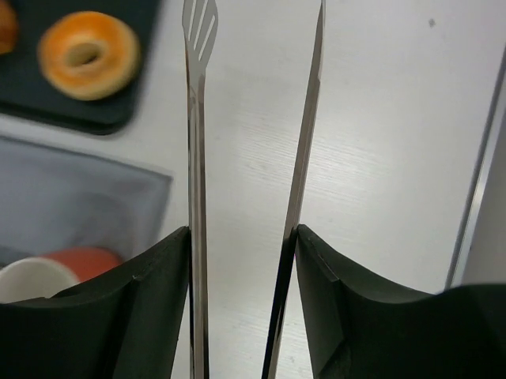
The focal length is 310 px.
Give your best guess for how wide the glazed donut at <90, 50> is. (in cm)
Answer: 9.4 cm
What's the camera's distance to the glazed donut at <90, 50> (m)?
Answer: 0.320 m
